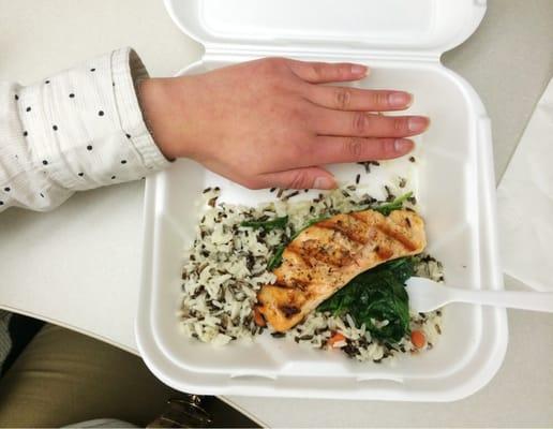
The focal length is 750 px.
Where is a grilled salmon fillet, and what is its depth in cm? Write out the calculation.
Location: (334, 260)
Edges: (257, 307), (414, 212)
Size in pixels = sqrt((414 - 257)^2 + (307 - 212)^2) = 184 px
Actual size: about 11.7 cm
Depth = focal length * actual size / size in pixels = 750 * 11.7 / 184 = 47.7 cm
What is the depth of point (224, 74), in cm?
48.7
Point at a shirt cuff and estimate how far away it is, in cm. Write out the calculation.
Location: (132, 107)
Edges: (119, 49), (150, 169)
Size in pixels = sqrt((150 - 119)^2 + (169 - 49)^2) = 124 px
Actual size: about 7.6 cm
Depth = focal length * actual size / size in pixels = 750 * 7.6 / 124 = 46.0 cm
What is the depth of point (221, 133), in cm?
47.8
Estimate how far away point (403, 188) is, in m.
0.538
